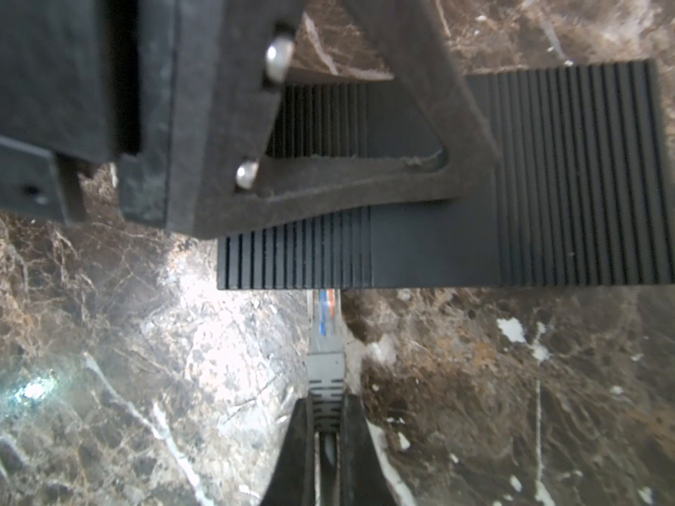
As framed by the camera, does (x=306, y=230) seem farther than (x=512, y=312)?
No

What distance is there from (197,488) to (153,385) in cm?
4.2

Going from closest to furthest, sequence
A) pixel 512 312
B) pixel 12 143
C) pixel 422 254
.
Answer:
pixel 12 143, pixel 422 254, pixel 512 312

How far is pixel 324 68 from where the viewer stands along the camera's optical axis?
12.5 cm

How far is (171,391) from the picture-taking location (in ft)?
0.381

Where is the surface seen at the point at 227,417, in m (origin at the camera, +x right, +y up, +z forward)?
(-0.045, -0.062, 0.114)

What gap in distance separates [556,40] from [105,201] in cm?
20.6

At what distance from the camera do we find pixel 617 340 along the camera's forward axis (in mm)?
109

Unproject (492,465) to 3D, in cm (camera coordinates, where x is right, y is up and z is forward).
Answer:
(5.7, -7.4, 10.7)

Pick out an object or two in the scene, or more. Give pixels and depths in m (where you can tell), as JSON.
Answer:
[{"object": "brown table", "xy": [493, 394], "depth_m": 0.110}, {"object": "gray plug", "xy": [325, 337]}]

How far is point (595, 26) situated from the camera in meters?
0.121

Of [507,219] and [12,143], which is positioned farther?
[507,219]

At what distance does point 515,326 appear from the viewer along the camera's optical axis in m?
0.111

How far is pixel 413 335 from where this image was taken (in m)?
0.113

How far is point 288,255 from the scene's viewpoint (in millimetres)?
90

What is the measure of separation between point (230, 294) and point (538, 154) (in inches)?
4.74

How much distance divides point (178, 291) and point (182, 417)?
48mm

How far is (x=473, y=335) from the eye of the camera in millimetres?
112
